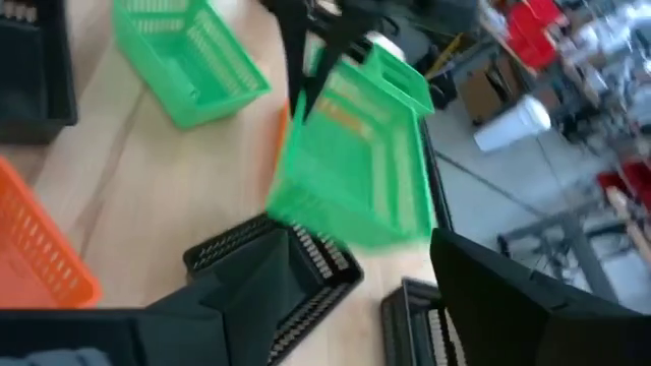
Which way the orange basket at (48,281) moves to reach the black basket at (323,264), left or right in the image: right.
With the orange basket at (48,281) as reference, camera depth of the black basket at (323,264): farther.
